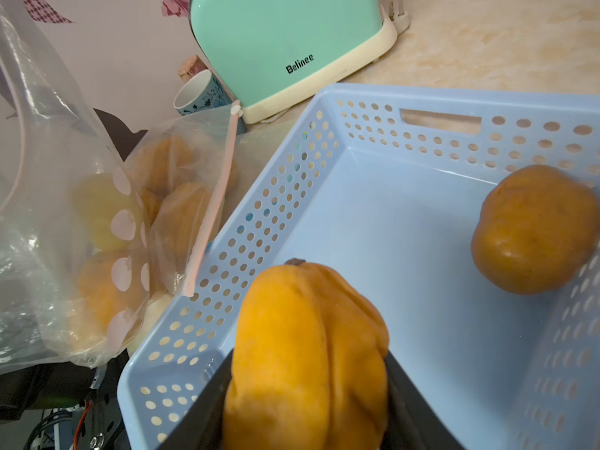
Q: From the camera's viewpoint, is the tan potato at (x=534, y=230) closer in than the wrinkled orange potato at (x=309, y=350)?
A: Nope.
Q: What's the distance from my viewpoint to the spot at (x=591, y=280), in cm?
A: About 13.7 cm.
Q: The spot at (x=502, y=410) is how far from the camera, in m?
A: About 0.162 m.
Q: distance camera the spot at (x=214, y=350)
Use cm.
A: About 28.9 cm.
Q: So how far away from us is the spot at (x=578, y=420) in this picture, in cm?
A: About 9.9 cm.
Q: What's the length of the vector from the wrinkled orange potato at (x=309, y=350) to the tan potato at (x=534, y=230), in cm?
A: About 16.8 cm.
